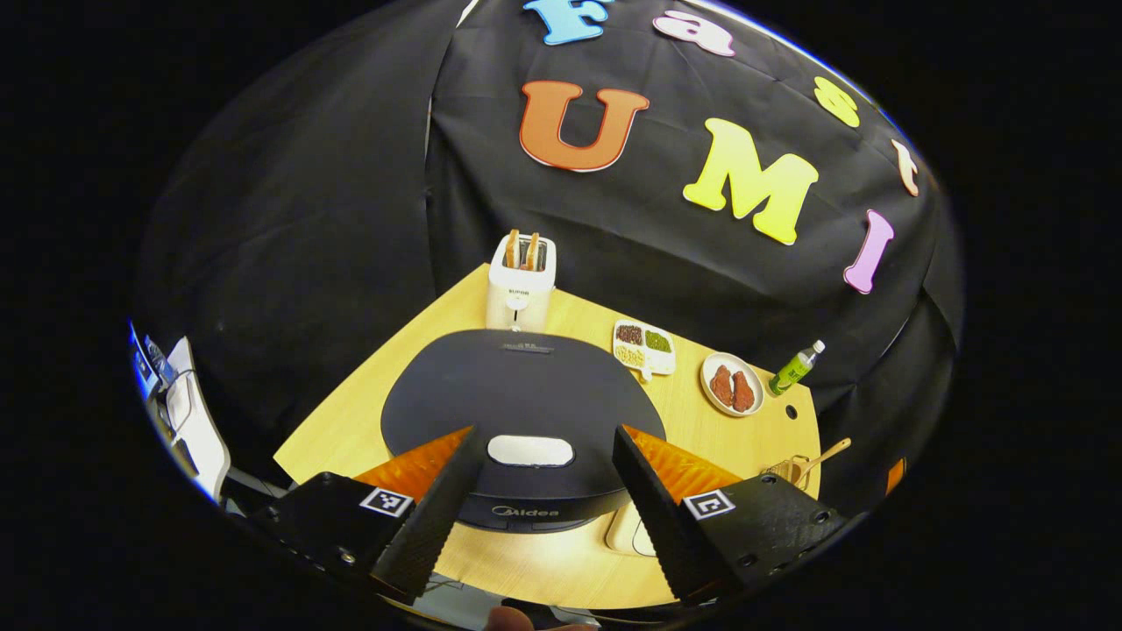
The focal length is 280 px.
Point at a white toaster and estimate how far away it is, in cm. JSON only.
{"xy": [519, 280], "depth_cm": 45.6}
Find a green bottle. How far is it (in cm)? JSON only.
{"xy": [792, 367], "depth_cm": 48.1}
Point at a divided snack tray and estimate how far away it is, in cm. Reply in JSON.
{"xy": [644, 343], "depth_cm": 60.5}
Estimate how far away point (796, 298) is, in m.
0.568
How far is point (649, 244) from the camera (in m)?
0.655
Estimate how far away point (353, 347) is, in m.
0.791
